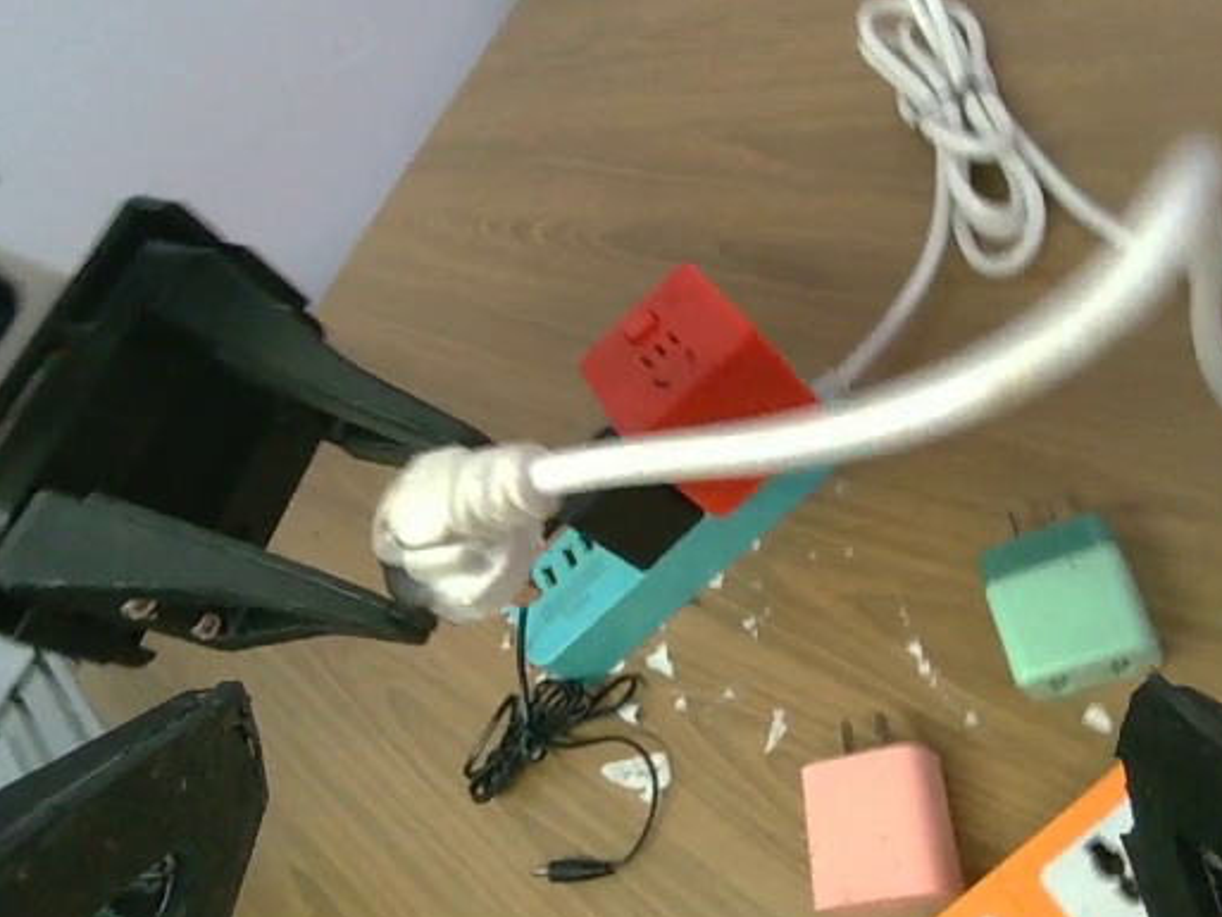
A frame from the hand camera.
### I want the one farther from the camera, the teal adapter at 1065,601 or the red block at 684,363.
Looks like the red block.

### How wide do my fingers need to spread to hold the teal adapter at 1065,601? Use cm.
Roughly 4.1 cm.

### how wide is the plug at 875,803, more than 6.4 cm?
no

